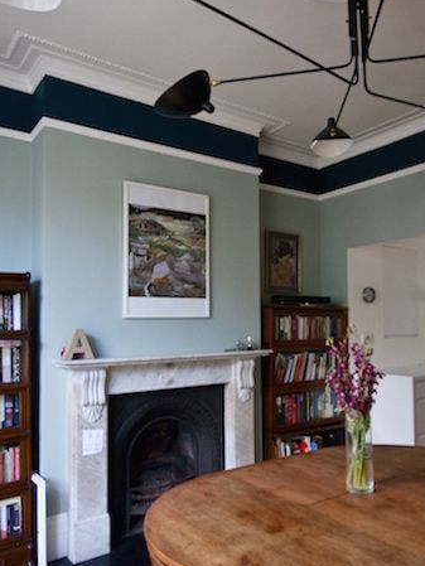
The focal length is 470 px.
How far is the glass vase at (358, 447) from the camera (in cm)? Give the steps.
Edges: (359, 412), (360, 493)
Real size ≈ 28.7 cm
Size in the image = √((360 − 359)² + (493 − 412)²) = 81 px
Distance = focal length × real size ÷ size in the image = 470 × 28.7 ÷ 81 = 166.5 cm
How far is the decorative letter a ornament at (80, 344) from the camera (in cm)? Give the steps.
Edges: (61, 354), (95, 354)
Real size ≈ 20.3 cm
Size in the image = 95 − 61 = 34 px
Distance = focal length × real size ÷ size in the image = 470 × 20.3 ÷ 34 = 280.6 cm
